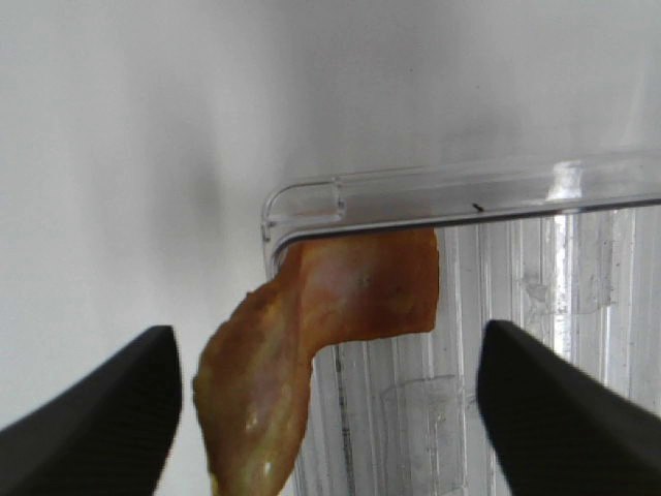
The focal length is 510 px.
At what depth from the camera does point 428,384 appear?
0.194 m

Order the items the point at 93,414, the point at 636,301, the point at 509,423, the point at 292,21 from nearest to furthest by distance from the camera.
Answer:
the point at 93,414 < the point at 509,423 < the point at 292,21 < the point at 636,301

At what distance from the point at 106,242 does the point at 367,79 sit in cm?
10.4

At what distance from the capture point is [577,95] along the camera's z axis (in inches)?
6.89

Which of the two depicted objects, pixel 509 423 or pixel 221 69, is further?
pixel 221 69

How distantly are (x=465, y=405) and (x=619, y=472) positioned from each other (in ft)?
0.440

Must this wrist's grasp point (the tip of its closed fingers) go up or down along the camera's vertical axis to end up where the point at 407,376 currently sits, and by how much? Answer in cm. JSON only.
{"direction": "down", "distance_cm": 2.5}

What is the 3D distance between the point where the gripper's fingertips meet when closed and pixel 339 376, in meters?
0.075

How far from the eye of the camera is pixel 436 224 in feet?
0.584

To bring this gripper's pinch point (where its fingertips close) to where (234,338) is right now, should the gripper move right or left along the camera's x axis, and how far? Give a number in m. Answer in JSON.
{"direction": "left", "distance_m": 0.018}

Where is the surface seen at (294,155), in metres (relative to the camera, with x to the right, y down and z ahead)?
(-0.011, -0.024, 0.173)

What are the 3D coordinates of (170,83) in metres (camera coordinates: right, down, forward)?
(-0.051, -0.046, 0.166)

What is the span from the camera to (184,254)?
17.8 centimetres

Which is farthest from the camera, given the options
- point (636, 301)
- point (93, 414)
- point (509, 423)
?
point (636, 301)

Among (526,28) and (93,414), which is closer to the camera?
(93,414)

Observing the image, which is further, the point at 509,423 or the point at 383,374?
the point at 383,374

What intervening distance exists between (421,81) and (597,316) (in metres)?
0.110

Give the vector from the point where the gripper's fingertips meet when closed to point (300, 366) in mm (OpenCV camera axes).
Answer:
(-7, 5, 14)

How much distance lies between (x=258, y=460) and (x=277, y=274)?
4.3 cm

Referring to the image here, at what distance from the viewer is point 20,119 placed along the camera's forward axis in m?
0.165

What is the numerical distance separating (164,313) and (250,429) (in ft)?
0.291

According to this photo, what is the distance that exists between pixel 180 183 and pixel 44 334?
72 millimetres

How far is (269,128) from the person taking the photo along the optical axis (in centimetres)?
17.1

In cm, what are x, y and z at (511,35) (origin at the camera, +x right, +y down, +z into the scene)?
(6.0, -6.3, 16.9)

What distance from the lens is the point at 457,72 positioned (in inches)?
6.73

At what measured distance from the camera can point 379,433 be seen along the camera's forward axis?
0.197m

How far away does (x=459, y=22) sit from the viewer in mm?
168
